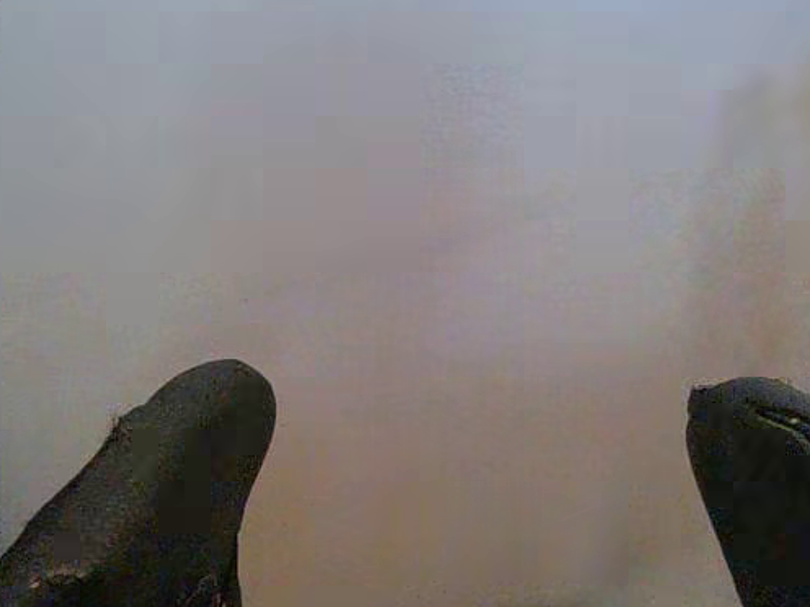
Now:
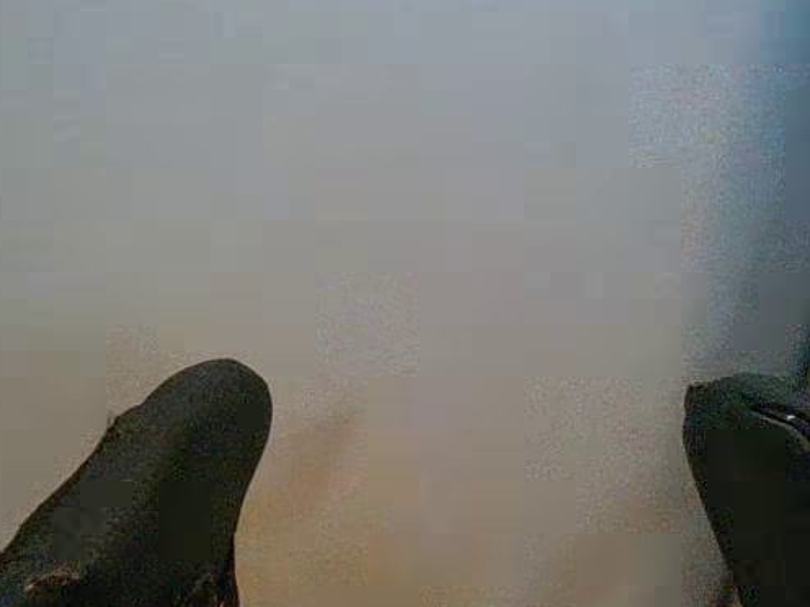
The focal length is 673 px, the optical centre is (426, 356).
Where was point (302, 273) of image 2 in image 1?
[564, 80]
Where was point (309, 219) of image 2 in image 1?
[574, 43]
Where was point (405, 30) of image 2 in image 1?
out of view
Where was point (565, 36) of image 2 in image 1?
out of view
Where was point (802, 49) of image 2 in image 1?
out of view
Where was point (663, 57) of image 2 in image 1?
out of view
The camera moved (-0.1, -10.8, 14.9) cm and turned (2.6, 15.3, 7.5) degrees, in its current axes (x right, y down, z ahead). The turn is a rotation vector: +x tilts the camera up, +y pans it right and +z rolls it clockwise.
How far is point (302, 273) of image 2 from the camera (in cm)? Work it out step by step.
Match in image 1: (564, 80)
Lens distortion: small
Corrected for the turn = (564, 80) rotated by (-2.6, -15.3, -7.5) degrees = (348, 115)
Disparity in y = 115 - 273 = -158 px
Pixels from centre = 115 - 356 = -241 px
Depth = (focal length * move down - pixels from centre * move ahead) / disparity = (673 * (-10.8) - (-241) * 14.9) / (-158) = (-7268.4 - (-3590.9)) / (-158) = -3677.5 / (-158) = 23.3 cm
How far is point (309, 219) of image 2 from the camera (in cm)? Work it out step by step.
Match in image 1: (574, 43)
Lens distortion: small
Corrected for the turn = (574, 43) rotated by (-2.6, -15.3, -7.5) degrees = (353, 79)
Disparity in y = 79 - 219 = -140 px
Pixels from centre = 79 - 356 = -277 px
Depth = (focal length * move down - pixels from centre * move ahead) / disparity = (673 * (-10.8) - (-277) * 14.9) / (-140) = (-7268.4 - (-4127.3)) / (-140) = -3141.1 / (-140) = 22.4 cm
